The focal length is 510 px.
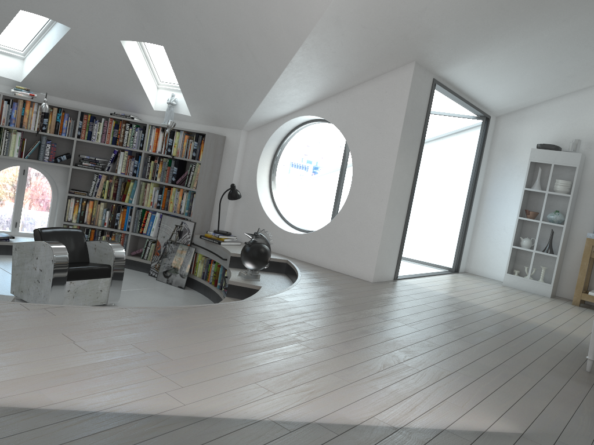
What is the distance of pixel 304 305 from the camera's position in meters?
4.11

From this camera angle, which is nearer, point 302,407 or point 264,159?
point 302,407

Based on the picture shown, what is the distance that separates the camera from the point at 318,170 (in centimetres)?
3691

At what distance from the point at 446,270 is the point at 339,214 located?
2676 mm

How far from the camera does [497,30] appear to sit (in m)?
5.12

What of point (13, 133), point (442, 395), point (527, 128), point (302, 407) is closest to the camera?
point (302, 407)

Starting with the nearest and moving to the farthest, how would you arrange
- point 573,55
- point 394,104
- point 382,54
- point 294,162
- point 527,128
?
point 382,54 < point 394,104 < point 573,55 < point 527,128 < point 294,162

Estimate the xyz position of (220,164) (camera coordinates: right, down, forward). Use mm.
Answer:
(-1049, -585, 7015)

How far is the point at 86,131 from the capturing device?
7002 mm

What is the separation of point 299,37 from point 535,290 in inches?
191

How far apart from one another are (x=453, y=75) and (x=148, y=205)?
4334 mm

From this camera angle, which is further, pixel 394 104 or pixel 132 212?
pixel 132 212

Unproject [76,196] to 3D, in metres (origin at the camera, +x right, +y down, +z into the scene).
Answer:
(-3.01, -0.14, 7.02)

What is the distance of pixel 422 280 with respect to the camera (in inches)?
253

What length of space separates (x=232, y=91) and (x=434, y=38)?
94.3 inches

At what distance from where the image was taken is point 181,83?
6.57m

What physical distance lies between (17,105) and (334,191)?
20.4 meters

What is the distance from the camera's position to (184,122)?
7320 mm

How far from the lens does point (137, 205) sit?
712 centimetres

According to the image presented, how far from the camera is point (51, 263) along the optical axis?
478 cm

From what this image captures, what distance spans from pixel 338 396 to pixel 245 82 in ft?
13.7

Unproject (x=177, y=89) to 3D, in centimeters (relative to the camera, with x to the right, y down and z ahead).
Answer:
(-167, -164, 715)

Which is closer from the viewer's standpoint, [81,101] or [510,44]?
[510,44]
